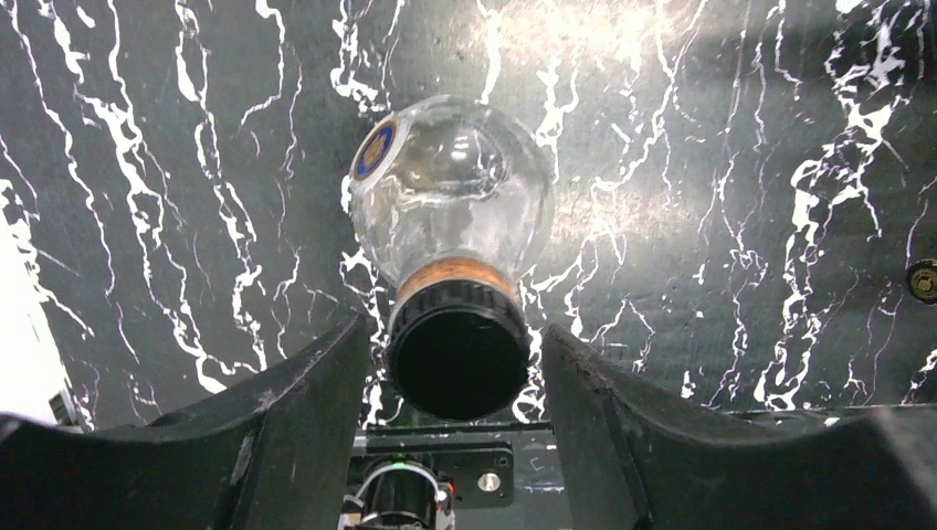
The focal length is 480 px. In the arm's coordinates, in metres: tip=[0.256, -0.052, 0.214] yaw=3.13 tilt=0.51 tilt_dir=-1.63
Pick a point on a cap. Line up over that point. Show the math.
Cap: at (460, 341)
Going straight down, the gripper lands at: (452, 326)
Error right in the picture ~ 0.002 m
Error up in the picture ~ 0.005 m (as if seen from straight overhead; perspective puts the point's pixel below the landing spot)
Picture right, in the arm's axes = (cos(yaw), sin(yaw)) = (cos(3.13), sin(3.13)) = (-1.000, 0.012)
Picture up, in the arm's axes = (-sin(yaw), cos(yaw)) = (-0.012, -1.000)
Move = error right * picture right + error up * picture up = 0.002 * (-1.000, 0.012) + 0.005 * (-0.012, -1.000) = (-0.002, -0.005) m
New position = tip + move = (0.256, -0.052) + (-0.002, -0.005) = (0.254, -0.057) m
Length of the move = sqrt((-0.002)**2 + (-0.005)**2) = 0.005 m
Lined up before moving (within 0.02 m)? 0.005 < 0.02, so yes
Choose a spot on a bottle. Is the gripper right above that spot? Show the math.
Bottle: at (450, 168)
Going straight down, the gripper lands at: (452, 326)
Error right in the picture ~ 0.000 m
Error up in the picture ~ 0.043 m
Picture right, in the arm's axes = (cos(yaw), sin(yaw)) = (cos(3.13), sin(3.13)) = (-1.000, 0.012)
Picture up, in the arm's axes = (-sin(yaw), cos(yaw)) = (-0.012, -1.000)
Move = error right * picture right + error up * picture up = 0.000 * (-1.000, 0.012) + 0.043 * (-0.012, -1.000) = (-0.001, -0.043) m
New position = tip + move = (0.256, -0.052) + (-0.001, -0.043) = (0.255, -0.095) m
Length of the move = sqrt((-0.001)**2 + (-0.043)**2) = 0.043 m
Lined up (within 0.02 m)? 0.043 >= 0.02, so no
